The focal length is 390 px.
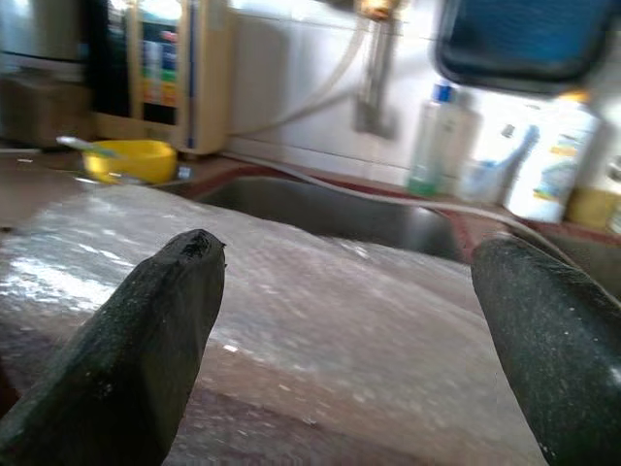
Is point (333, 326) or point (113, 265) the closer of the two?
point (333, 326)

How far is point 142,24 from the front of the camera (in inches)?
25.29

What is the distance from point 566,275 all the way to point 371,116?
2.372ft

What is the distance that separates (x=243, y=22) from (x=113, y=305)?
830 millimetres

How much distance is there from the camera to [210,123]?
71.3 cm

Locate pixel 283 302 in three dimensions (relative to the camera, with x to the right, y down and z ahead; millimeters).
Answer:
(-21, 58, 299)

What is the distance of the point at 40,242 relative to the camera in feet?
1.11

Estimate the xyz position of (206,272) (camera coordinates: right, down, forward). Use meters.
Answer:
(-0.023, 0.010, 0.086)

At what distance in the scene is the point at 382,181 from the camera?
80.5 cm

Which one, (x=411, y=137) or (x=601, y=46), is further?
(x=411, y=137)

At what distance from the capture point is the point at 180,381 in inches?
2.92

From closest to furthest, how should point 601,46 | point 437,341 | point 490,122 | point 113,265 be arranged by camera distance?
1. point 437,341
2. point 113,265
3. point 601,46
4. point 490,122

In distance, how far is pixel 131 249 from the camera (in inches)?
13.37

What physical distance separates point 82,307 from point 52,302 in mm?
31

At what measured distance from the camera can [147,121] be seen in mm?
697

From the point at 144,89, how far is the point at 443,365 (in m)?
0.65

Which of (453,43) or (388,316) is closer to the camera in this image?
(388,316)

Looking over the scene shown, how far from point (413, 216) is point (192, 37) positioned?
1.584 feet

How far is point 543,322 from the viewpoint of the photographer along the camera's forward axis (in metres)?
0.07

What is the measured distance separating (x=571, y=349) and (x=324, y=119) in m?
0.76

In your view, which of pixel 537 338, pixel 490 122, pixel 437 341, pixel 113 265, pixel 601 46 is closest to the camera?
pixel 537 338

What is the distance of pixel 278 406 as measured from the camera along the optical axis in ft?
0.95

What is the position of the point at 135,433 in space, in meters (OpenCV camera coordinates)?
(-0.027, 0.032, 0.060)
